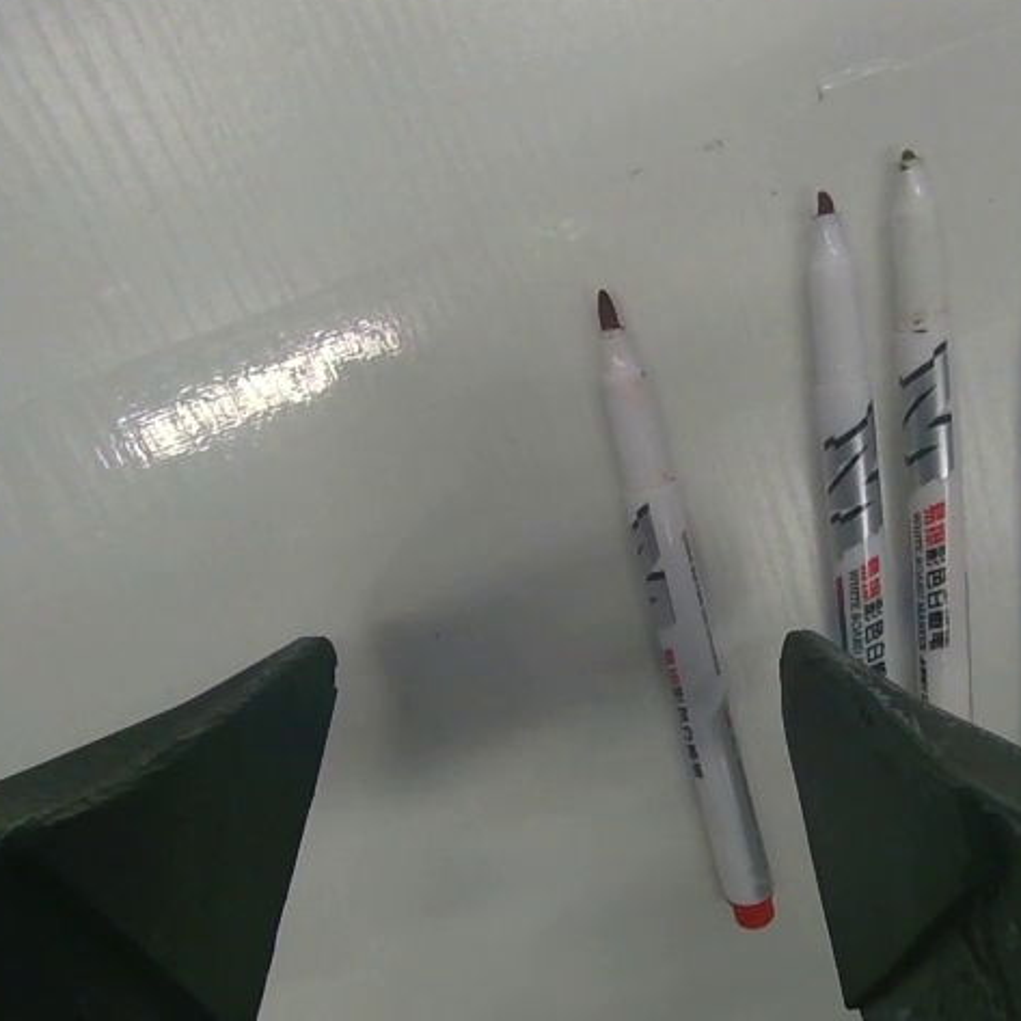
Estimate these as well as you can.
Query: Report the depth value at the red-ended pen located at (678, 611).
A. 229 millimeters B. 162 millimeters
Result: B
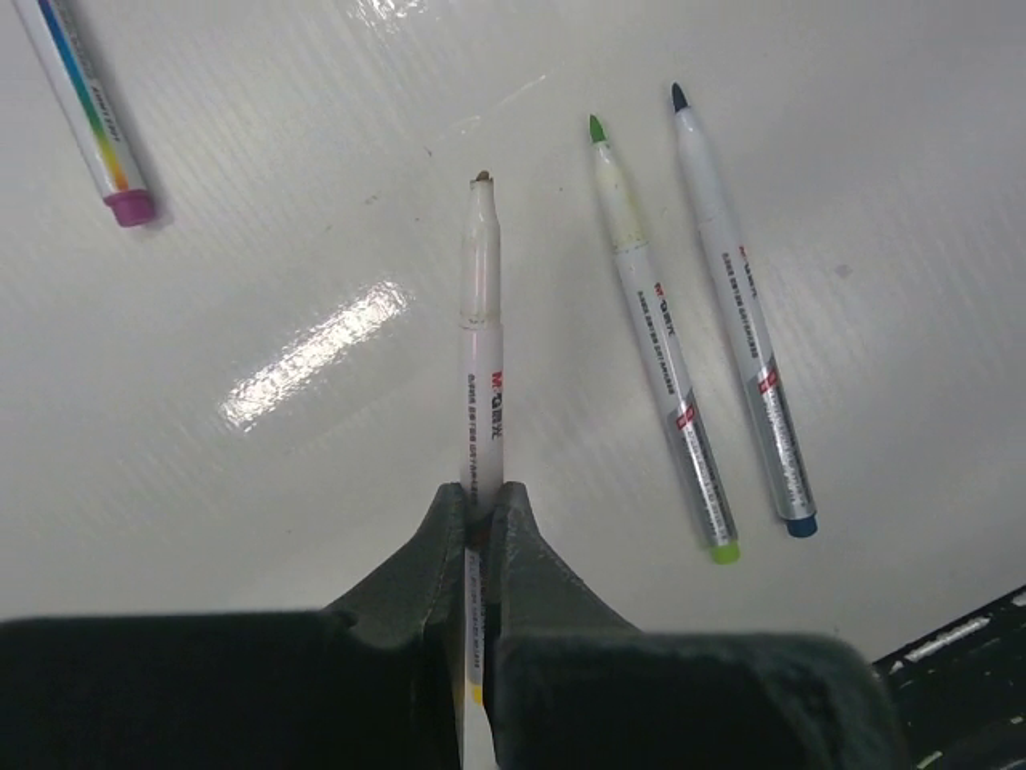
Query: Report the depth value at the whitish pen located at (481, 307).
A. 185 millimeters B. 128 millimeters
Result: B
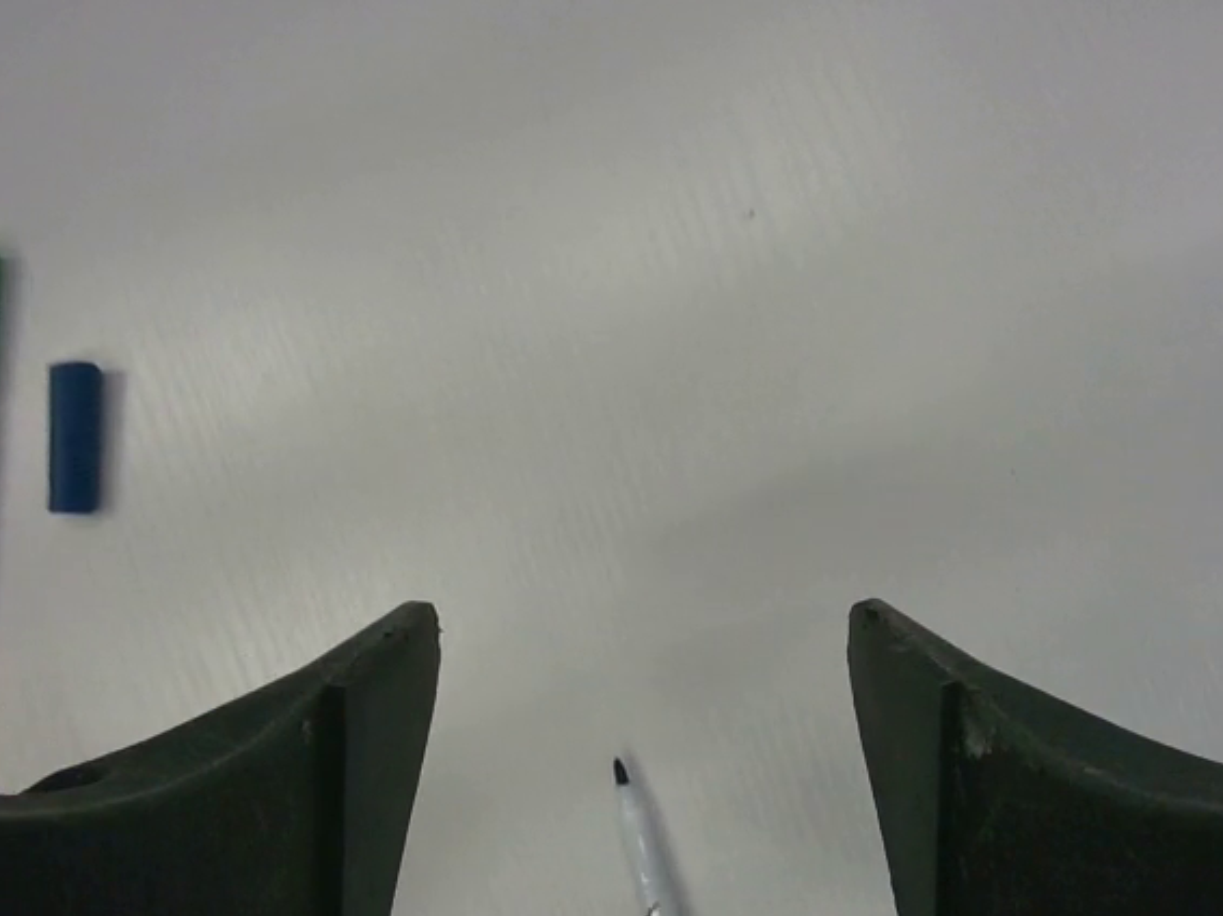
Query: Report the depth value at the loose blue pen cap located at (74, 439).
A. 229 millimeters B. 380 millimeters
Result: A
